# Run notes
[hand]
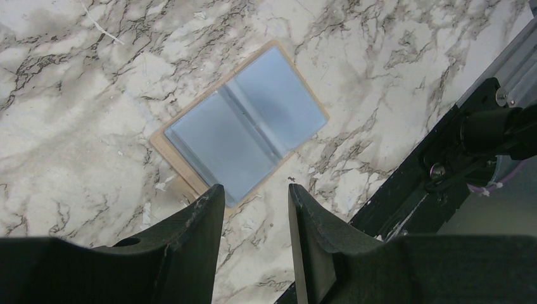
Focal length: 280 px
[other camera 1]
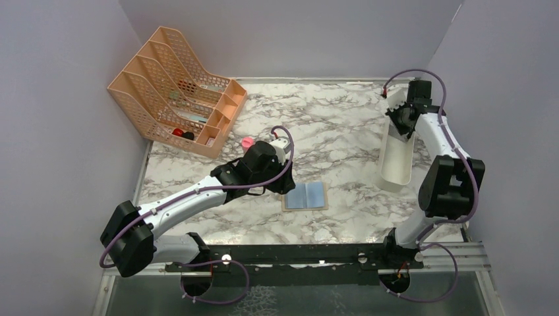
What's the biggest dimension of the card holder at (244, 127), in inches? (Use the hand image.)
About 5.9 inches
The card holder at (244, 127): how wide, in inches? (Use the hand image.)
About 4.0 inches
